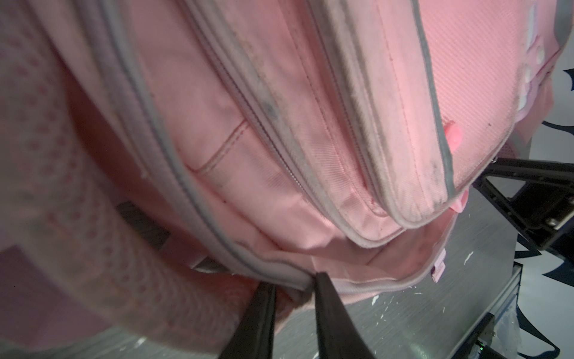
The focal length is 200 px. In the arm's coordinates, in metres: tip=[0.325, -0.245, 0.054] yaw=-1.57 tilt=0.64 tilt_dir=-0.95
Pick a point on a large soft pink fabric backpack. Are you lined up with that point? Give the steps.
Large soft pink fabric backpack: pixel (297, 130)
Spot straight below the gripper: (291, 288)
Offset right in the picture ≈ 0.000 m
Offset up in the picture ≈ 0.068 m
Picture right, in the arm's axes = (cos(yaw), sin(yaw)) = (cos(-1.57), sin(-1.57)) = (0.001, -1.000)
Picture up, in the arm's axes = (-sin(yaw), cos(yaw)) = (1.000, 0.001)
Move = offset right × picture right + offset up × picture up = 0.000 × (0.001, -1.000) + 0.068 × (1.000, 0.001) = (0.068, 0.000) m
Goal = tip + move = (0.325, -0.245) + (0.068, 0.000) = (0.393, -0.245) m
Length of the move = √(0.068² + 0.000²) = 0.068 m
Lined up (within 0.02 m)? 0.068 ≥ 0.02, so no
